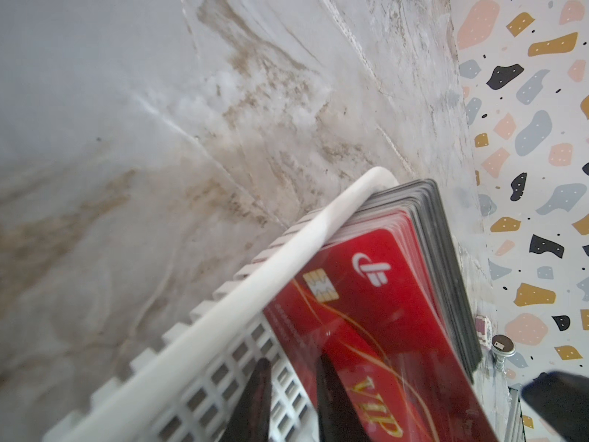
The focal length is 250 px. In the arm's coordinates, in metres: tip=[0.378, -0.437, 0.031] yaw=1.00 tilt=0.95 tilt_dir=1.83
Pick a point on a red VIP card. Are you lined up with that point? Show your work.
Red VIP card: pixel (366, 298)
Going straight down, the gripper lands at: (277, 363)
Error right in the image ≈ -0.002 m
Error up in the image ≈ 0.027 m
Image right, in the arm's axes = (cos(yaw), sin(yaw)) = (cos(1.00), sin(1.00)) = (0.540, 0.841)
Image up, in the arm's axes = (-sin(yaw), cos(yaw)) = (-0.841, 0.540)
Move = error right × image right + error up × image up = -0.002 × (0.540, 0.841) + 0.027 × (-0.841, 0.540) = (-0.024, 0.013) m
New position = tip + move = (0.378, -0.437) + (-0.024, 0.013) = (0.354, -0.424) m
Length of the move = √((-0.024)² + 0.013²) = 0.027 m
Lined up (within 0.02 m)? 0.027 ≥ 0.02, so no
